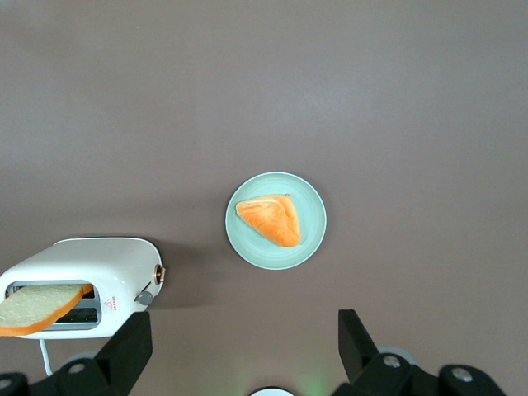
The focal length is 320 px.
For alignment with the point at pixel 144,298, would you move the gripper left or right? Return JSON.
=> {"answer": "left"}
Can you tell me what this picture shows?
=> A white toaster with a slice of bread in it sits near a pale green plate holding a golden-brown triangular pastry on a grey-brown surface, with dark gripper parts at the bottom edge.
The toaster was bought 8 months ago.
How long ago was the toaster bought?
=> 8 months ago
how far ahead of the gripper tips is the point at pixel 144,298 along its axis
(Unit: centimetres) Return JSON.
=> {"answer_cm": 35.2}
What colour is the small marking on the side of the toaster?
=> Red
